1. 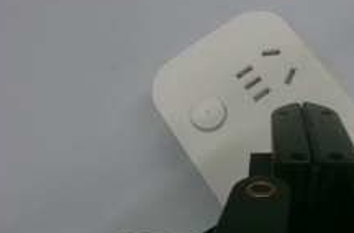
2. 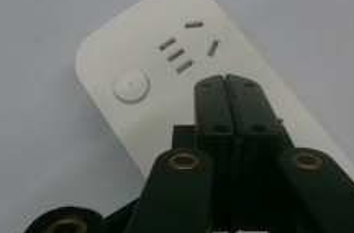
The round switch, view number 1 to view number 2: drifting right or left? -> Left
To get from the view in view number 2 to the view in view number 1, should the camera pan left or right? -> Left
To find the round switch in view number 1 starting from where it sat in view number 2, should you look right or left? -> Right
